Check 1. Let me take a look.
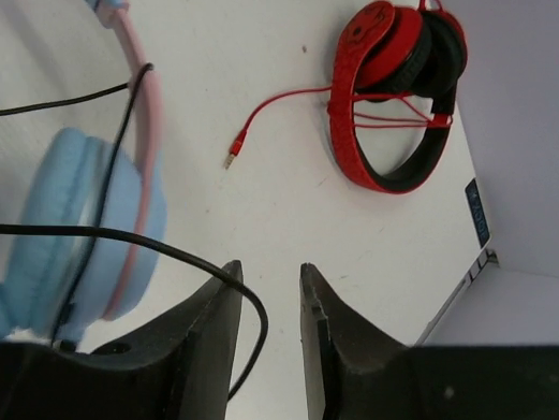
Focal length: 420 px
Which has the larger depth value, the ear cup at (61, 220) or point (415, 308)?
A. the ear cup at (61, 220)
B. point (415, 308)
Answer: B
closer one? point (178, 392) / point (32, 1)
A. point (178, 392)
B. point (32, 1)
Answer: A
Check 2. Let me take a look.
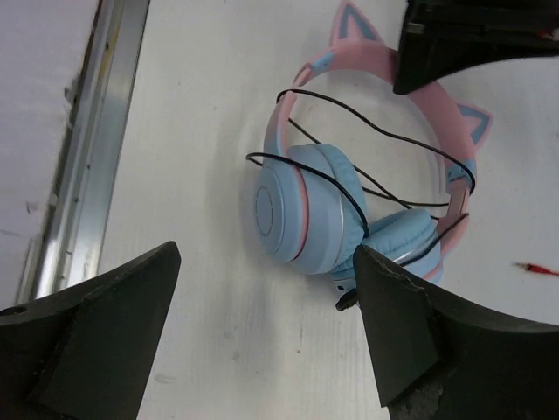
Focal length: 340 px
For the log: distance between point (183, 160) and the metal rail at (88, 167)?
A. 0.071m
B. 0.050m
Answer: A
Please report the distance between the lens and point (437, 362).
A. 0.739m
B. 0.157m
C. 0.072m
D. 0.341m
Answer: C
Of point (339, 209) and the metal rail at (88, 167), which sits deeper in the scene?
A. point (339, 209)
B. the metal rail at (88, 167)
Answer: B
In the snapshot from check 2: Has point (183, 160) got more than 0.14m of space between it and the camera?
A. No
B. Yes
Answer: B
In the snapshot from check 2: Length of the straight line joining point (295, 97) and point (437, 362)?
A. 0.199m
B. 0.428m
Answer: A
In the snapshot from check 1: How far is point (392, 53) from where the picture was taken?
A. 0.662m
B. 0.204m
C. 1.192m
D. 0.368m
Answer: D
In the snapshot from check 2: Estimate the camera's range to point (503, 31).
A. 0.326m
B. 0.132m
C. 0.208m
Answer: C
